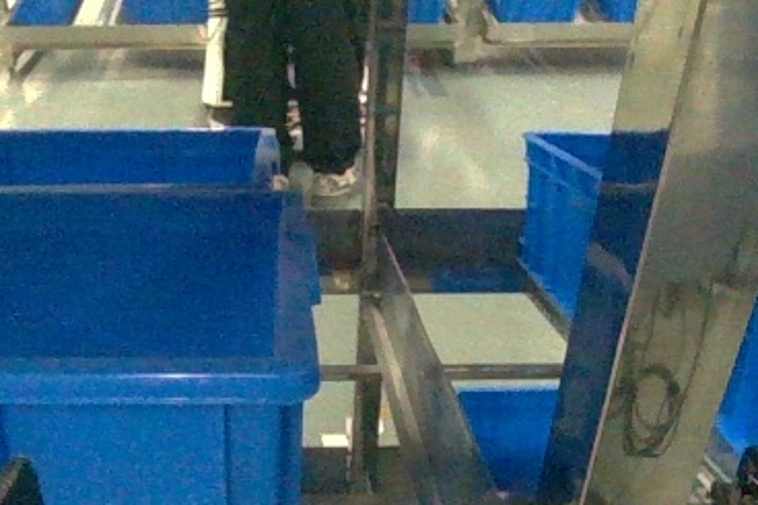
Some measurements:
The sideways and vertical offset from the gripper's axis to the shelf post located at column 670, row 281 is 4 inches to the right and 2 inches down.
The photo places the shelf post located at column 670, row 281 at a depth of 9 inches.
